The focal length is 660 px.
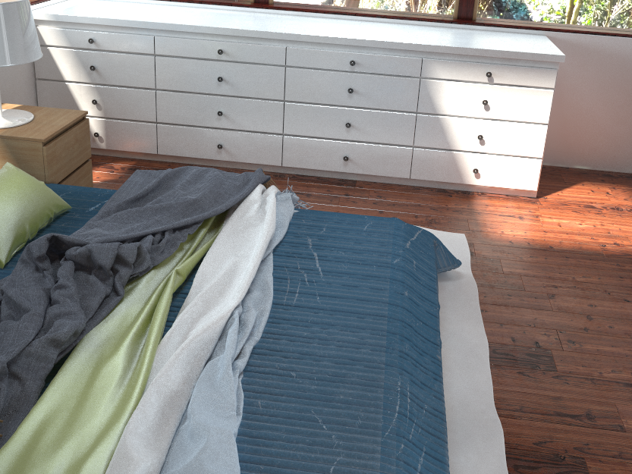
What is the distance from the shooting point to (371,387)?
2.00m

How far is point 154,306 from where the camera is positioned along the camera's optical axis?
2.19 m

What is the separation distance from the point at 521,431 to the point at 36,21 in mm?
3368

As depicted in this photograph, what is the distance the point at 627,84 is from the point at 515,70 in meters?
1.03

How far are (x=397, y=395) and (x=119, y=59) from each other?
2.75 m

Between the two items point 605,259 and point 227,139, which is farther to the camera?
point 227,139

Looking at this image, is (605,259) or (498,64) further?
(498,64)

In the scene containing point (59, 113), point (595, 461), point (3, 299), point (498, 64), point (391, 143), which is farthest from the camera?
point (391, 143)

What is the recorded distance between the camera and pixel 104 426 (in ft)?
5.68

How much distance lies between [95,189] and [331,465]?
1.85m

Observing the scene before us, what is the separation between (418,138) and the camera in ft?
12.5

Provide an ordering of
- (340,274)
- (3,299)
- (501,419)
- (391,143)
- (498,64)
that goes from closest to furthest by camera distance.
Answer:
(3,299)
(501,419)
(340,274)
(498,64)
(391,143)

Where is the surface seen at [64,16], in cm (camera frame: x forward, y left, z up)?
(376, 147, 128)

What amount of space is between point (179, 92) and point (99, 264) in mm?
1937

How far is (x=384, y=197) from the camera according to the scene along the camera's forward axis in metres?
3.84

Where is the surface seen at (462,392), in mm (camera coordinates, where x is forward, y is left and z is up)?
(2434, -515, -535)

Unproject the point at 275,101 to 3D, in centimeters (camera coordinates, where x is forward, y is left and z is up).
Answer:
(384, 24, 79)

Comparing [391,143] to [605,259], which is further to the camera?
[391,143]

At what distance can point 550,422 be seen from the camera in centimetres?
235

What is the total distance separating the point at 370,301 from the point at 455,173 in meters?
1.74

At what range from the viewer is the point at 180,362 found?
1.95 meters

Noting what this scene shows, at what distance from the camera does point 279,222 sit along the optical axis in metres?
2.77

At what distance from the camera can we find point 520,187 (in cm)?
388
